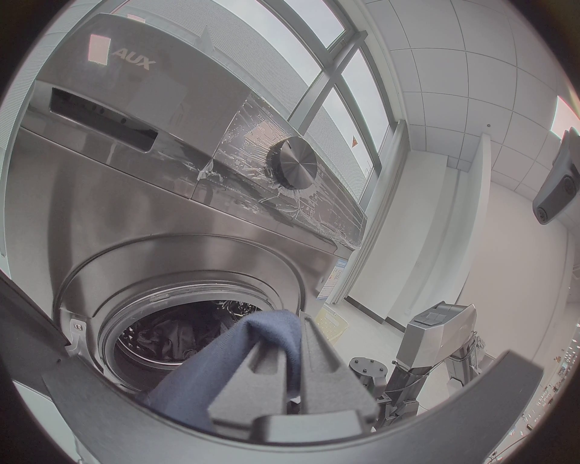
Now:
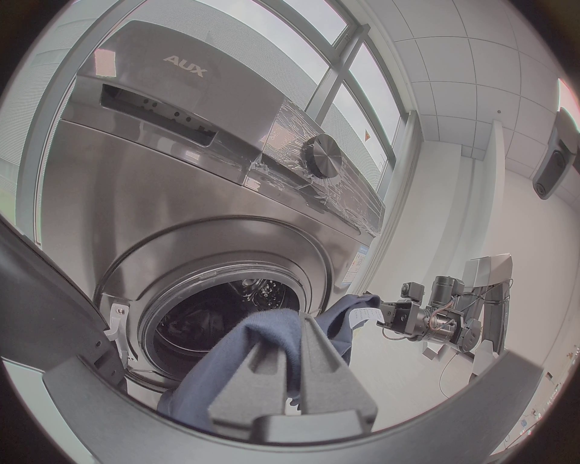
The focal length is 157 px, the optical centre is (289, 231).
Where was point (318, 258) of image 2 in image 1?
[290, 276]
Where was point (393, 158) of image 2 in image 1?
[379, 166]
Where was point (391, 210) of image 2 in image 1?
[374, 217]
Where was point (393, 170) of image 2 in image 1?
[378, 178]
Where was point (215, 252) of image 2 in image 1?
[166, 272]
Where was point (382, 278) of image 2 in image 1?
[362, 287]
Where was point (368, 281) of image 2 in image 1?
[349, 286]
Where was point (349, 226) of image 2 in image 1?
[325, 240]
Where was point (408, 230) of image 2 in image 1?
[390, 237]
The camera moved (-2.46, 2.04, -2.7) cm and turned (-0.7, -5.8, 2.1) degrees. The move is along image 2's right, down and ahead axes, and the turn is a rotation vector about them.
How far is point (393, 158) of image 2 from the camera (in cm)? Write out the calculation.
Same point in image 1: (379, 166)
Lens distortion: too large to triangulate
Depth by eye ≈ 176.0 cm
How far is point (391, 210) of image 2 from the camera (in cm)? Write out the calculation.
Same point in image 1: (374, 217)
Lens distortion: too large to triangulate
Depth by eye ≈ 175.8 cm
